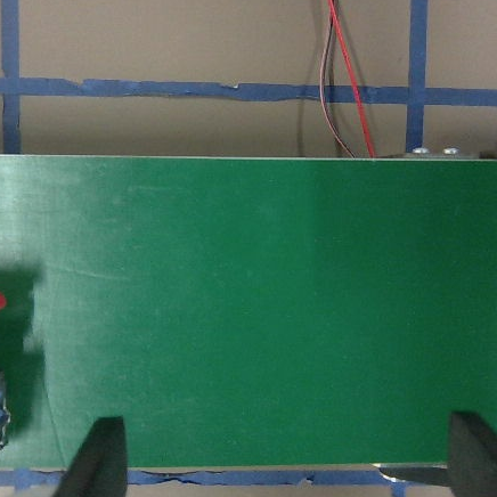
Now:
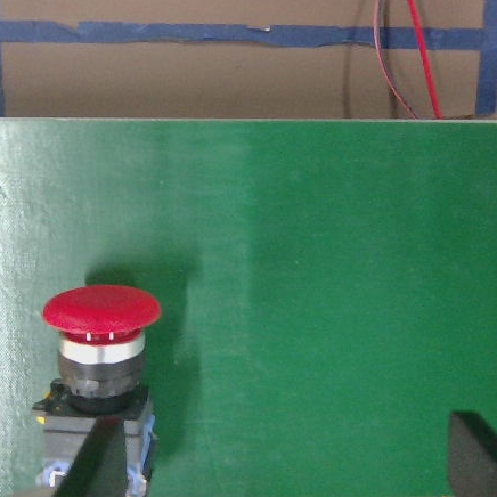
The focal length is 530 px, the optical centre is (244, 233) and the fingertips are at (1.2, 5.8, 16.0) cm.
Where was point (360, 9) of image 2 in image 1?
[310, 72]
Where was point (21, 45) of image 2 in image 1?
[36, 97]
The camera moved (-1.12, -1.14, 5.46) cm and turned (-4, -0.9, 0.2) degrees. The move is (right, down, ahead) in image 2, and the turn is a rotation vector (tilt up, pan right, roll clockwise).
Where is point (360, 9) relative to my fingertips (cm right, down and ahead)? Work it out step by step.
Match in image 1: (310, 72)
Lens distortion: small
With the camera's turn undone = (310, 72) rotated by (4, 0.9, -0.2) degrees = (320, 30)
Disparity in x = 320 - 360 = -40 px
Pixels from centre = 320 - 244 = 76 px
Depth = (focal length * move right - pixels from centre * move ahead) / disparity = (530 * (-1.12) - 76 * 5.46) / (-40) = (-593.6 - 414.96) / (-40) = -1008.56 / (-40) = 25.2 cm
Right of the camera = (x - centre x) * depth / focal length = (360 - 244) * 25.2 / 530 = 5.5 cm
Down from the camera = (y - centre y) * depth / focal length = (9 - 233) * 25.2 / 530 = -10.7 cm
From the fingertips = (right, down, depth) - fingertips = (5.5, -10.7, 25.2) - (1.2, 5.8, 16.0) = (4.3, -16.5, 9.2) cm
Between the fingers? no
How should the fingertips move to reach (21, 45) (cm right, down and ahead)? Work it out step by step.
Match in image 1: (36, 97)
Lens distortion: small
With the camera's turn undone = (36, 97) rotated by (4, 0.9, -0.2) degrees = (41, 58)
Disparity in x = 41 - 21 = 20 px
Pixels from centre = 41 - 244 = -203 px
Depth = (focal length * move right - pixels from centre * move ahead) / disparity = (530 * (-1.12) - (-203) * 5.46) / 20 = (-593.6 - (-1108.38)) / 20 = 514.78 / 20 = 25.7 cm
Right of the camera = (x - centre x) * depth / focal length = (21 - 244) * 25.7 / 530 = -10.8 cm
Down from the camera = (y - centre y) * depth / focal length = (45 - 233) * 25.7 / 530 = -9.1 cm
From the fingertips = (right, down, depth) - fingertips = (-10.8, -9.1, 25.7) - (1.2, 5.8, 16.0) = (-12.0, -14.9, 9.7) cm
Between the fingers? no
